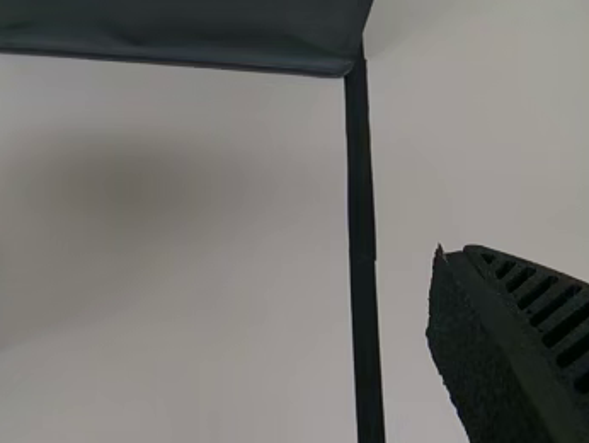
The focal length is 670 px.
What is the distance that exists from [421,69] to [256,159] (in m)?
0.17

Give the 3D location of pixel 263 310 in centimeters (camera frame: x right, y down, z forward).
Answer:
(-2.2, 6.0, 45.3)

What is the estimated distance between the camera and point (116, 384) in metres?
0.42

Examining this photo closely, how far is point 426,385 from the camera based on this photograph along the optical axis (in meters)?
0.45

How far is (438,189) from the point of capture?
512 mm

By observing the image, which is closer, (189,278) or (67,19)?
(189,278)

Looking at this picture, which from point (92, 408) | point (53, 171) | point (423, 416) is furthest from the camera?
point (53, 171)

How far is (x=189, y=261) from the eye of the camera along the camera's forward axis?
46.1 cm

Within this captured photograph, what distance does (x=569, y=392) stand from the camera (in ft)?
0.26

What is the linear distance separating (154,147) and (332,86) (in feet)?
0.50

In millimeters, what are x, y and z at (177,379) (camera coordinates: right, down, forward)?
(-75, 101, 426)

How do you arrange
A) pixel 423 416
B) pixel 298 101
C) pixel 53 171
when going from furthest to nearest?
1. pixel 298 101
2. pixel 53 171
3. pixel 423 416

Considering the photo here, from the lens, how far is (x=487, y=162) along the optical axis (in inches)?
20.82

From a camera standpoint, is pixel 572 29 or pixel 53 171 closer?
pixel 53 171

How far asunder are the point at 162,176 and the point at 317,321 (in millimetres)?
154

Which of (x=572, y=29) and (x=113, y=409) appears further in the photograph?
(x=572, y=29)

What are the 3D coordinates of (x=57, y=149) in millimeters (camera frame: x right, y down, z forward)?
(-176, -54, 484)

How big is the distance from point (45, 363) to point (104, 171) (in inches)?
5.68

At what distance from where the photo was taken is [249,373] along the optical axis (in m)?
0.43

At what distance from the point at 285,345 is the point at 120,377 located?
4.30 inches

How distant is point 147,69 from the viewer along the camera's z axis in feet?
1.72

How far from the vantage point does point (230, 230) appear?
18.69 inches

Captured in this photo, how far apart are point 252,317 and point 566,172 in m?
0.27
